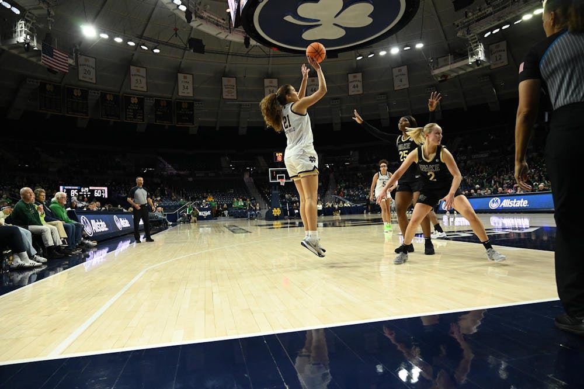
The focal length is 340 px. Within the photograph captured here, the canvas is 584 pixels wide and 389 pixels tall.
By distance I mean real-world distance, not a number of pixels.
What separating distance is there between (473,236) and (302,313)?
543 cm

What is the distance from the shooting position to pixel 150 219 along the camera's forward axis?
14664 mm

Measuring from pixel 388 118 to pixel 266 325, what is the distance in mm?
28906

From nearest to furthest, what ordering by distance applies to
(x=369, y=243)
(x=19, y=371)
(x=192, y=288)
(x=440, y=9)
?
(x=19, y=371)
(x=192, y=288)
(x=369, y=243)
(x=440, y=9)

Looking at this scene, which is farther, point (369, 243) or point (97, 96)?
point (97, 96)

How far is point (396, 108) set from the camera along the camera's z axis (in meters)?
28.5

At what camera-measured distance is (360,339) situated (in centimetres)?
162

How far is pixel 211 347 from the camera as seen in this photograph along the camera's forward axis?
1606 mm

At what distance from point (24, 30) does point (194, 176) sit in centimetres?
1961

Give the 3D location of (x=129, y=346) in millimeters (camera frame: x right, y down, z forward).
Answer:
(-809, 754, 1680)

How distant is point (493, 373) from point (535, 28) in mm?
25191

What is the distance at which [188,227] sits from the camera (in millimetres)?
15555

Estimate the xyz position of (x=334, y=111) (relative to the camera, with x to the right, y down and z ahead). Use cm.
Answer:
(372, -721, 2925)

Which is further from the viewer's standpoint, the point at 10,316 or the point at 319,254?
the point at 319,254

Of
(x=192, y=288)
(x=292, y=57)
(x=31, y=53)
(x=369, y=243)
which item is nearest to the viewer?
(x=192, y=288)

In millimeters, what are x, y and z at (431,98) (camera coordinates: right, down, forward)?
(1913, -1320, 4641)

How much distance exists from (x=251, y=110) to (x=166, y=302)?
28.1 metres

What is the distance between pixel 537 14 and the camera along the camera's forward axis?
53.8 feet

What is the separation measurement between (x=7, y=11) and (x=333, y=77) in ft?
62.4

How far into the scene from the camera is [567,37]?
167 centimetres

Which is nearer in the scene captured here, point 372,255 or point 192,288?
point 192,288

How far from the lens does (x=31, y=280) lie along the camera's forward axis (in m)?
3.84

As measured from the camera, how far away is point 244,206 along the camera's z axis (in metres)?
27.6
